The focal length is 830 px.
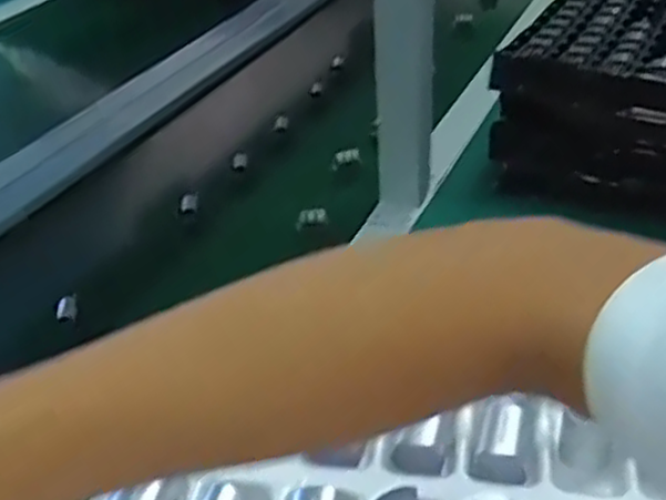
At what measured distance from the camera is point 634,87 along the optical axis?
2.146ft

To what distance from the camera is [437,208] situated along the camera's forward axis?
787 mm

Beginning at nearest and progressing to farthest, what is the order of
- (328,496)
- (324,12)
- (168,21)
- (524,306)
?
(524,306)
(328,496)
(324,12)
(168,21)

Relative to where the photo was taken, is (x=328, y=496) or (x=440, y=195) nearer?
(x=328, y=496)

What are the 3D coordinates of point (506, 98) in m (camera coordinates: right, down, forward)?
(0.151, -0.132, 0.714)

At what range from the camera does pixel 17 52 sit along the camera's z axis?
158.0 centimetres

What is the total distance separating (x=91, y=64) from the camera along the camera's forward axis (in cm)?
152.9

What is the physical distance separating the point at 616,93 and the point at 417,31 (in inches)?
6.67

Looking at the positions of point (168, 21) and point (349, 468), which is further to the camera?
point (168, 21)

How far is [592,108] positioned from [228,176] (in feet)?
1.109

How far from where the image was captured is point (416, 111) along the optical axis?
69.3cm

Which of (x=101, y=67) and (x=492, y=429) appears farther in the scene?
(x=101, y=67)

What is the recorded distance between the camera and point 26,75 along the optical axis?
1.616 metres

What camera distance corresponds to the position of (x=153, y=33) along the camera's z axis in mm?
1464

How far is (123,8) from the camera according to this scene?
145.4 cm

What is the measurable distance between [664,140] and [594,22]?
215mm

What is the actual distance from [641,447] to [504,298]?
0.237 ft

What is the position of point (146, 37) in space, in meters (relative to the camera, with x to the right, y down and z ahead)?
(-0.322, -0.370, 1.472)

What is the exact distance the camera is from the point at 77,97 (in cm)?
159.3

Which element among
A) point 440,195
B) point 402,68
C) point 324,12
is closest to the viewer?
point 402,68

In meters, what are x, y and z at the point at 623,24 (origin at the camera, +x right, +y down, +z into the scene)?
(0.289, -0.224, 0.811)

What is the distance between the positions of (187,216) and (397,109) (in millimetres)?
208

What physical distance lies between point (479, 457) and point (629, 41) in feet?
1.665
